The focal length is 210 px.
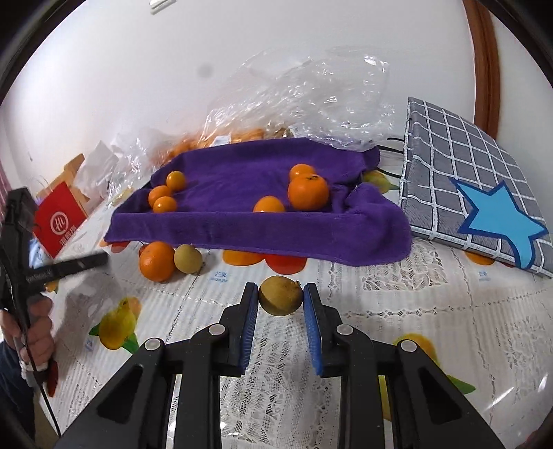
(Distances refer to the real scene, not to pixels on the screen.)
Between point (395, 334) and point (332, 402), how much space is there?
2.47 inches

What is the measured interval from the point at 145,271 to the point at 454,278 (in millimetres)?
280

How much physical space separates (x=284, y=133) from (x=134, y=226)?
0.29 metres

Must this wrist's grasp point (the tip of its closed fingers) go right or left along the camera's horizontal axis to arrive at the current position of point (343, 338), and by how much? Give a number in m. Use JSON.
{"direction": "right", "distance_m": 0.022}

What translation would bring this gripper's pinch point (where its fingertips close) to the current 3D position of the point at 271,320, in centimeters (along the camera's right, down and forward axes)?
(-0.8, 2.5, 1.6)

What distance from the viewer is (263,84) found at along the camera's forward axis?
0.38m

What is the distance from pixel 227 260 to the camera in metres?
0.20

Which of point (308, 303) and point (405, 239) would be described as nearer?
point (308, 303)

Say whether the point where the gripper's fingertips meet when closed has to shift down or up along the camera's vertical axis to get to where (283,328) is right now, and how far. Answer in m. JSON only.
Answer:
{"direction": "down", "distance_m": 0.029}

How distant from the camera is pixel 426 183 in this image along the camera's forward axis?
21.3cm

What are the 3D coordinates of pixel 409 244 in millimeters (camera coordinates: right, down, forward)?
(115, 8, 165)

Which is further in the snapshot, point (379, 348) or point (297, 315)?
point (297, 315)

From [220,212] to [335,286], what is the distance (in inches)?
4.71

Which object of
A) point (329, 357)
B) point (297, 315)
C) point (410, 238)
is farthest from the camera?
point (410, 238)

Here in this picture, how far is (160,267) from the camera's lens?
17.3 centimetres

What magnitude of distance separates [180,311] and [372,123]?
0.35 m

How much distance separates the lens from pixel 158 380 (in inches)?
1.89

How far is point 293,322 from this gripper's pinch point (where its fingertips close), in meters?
0.03

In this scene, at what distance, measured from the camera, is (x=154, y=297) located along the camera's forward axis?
173mm

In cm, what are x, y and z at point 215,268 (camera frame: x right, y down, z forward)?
(-6.2, 3.1, 19.2)

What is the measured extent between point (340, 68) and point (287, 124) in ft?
0.50

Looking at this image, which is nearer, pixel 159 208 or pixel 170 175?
pixel 159 208

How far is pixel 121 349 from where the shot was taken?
129 millimetres

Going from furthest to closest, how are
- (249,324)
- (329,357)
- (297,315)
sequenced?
(297,315), (249,324), (329,357)

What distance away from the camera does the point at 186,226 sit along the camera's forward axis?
20.4 centimetres

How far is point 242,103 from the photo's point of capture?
0.41 metres

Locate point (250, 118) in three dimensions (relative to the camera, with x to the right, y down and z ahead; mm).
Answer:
(-68, -255, 412)
